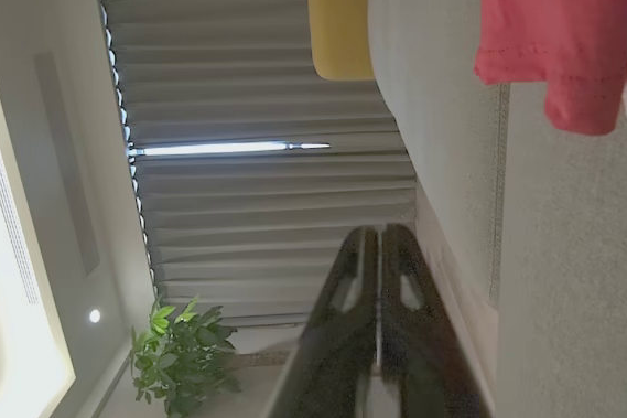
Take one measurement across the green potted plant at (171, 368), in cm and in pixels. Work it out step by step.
Real size ≈ 70.6 cm
Edge pixels: (136, 397), (226, 326)
Size in pixels = √((226 − 136)² + (397 − 326)²) = 115 px
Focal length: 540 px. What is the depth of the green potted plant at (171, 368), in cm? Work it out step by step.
Depth = focal length × real size / size in pixels = 540 × 70.6 / 115 = 331.5 cm
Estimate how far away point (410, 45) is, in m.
1.001
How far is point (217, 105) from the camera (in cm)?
365.6
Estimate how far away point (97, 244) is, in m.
3.829
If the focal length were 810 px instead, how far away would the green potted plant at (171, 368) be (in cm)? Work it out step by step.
Depth = focal length × real size / size in pixels = 810 × 70.6 / 115 = 497.3 cm
